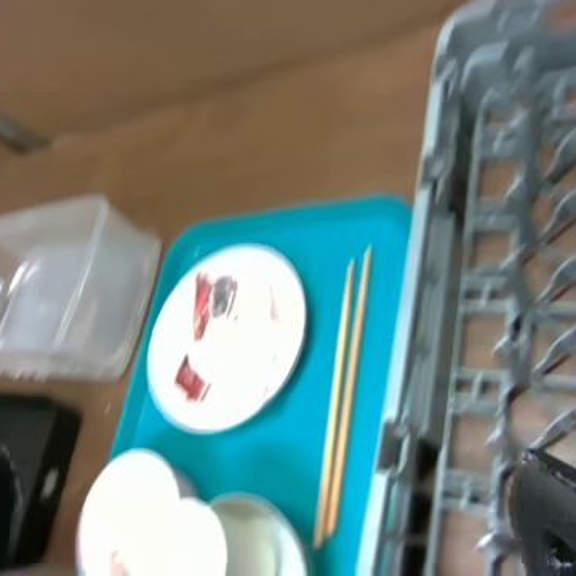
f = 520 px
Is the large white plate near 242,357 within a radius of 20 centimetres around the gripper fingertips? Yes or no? no
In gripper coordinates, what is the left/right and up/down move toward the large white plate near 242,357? left by 2.0 centimetres, down by 19.8 centimetres
